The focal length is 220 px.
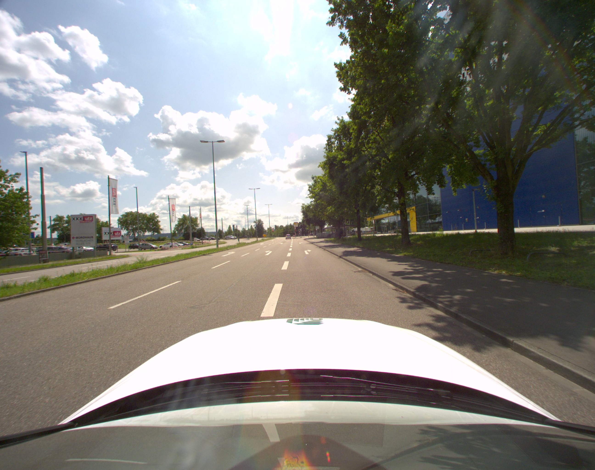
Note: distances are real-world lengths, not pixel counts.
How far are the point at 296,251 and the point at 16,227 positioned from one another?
24514mm

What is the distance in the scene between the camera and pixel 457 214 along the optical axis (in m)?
32.9

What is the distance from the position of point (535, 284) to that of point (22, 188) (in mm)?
35487

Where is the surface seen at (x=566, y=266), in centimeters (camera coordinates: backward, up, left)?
(-647, -93, -768)

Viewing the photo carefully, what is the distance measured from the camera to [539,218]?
22.2 meters

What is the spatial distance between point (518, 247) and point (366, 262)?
23.1ft

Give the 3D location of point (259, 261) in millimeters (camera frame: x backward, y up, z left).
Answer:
(-13396, -1663, 2557)

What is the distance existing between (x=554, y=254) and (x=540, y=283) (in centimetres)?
534

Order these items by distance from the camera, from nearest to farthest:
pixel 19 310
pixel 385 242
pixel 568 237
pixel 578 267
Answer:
1. pixel 19 310
2. pixel 578 267
3. pixel 568 237
4. pixel 385 242

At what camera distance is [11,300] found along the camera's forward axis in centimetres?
584

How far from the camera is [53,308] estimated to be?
514 cm

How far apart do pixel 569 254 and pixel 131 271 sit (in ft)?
58.7

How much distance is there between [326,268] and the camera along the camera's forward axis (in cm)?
1018

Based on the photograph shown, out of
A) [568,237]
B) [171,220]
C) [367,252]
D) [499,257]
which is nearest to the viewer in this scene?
[499,257]

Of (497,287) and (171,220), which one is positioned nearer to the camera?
(497,287)

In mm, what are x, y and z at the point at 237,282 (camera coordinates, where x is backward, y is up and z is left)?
(-7455, -1625, 2134)

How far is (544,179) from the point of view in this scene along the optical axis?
21606 mm

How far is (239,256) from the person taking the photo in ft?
55.9

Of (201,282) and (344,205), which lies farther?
(344,205)

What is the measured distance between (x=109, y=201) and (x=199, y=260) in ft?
88.9

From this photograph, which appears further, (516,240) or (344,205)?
(344,205)

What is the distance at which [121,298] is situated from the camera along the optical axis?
581cm

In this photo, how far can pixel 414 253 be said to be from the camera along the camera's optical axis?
482 inches
